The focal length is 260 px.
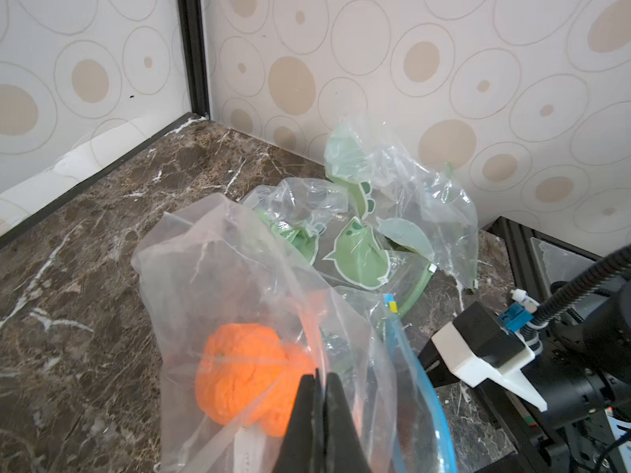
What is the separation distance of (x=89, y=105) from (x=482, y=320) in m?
0.583

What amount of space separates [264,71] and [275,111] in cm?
7.5

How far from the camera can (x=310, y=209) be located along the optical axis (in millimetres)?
398

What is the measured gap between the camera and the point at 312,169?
0.547 meters

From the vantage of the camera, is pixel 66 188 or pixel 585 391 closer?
pixel 585 391

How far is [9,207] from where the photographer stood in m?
0.364

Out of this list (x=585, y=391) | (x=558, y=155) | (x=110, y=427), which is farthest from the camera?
(x=558, y=155)

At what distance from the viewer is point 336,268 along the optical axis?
0.381m

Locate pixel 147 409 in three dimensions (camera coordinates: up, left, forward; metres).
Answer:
(-0.159, 0.165, 0.263)

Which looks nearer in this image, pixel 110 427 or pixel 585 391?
pixel 585 391

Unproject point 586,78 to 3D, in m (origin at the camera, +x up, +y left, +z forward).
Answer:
(0.229, -0.418, 0.401)

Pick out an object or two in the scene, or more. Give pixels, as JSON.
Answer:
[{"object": "zip-top bag", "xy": [230, 253]}]

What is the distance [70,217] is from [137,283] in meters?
0.145

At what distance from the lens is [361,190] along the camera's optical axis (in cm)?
39.7

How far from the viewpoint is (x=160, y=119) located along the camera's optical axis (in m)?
0.553

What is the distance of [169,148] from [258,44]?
0.256m

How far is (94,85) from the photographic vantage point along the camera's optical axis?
41.5 cm

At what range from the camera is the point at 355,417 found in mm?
82
